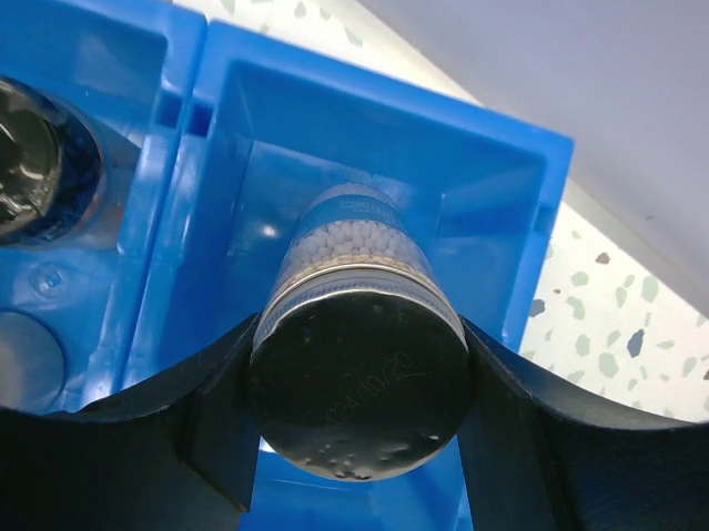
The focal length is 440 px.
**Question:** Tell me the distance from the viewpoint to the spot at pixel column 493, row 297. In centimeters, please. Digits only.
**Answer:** 19.4

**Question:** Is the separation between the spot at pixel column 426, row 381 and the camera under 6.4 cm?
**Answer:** No.

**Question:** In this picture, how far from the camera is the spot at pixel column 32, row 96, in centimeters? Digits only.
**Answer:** 14.7

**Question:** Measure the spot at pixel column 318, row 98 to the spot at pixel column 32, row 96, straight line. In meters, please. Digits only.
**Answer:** 0.097

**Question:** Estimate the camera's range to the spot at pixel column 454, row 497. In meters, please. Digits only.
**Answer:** 0.182

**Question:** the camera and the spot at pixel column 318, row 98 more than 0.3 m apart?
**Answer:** No.

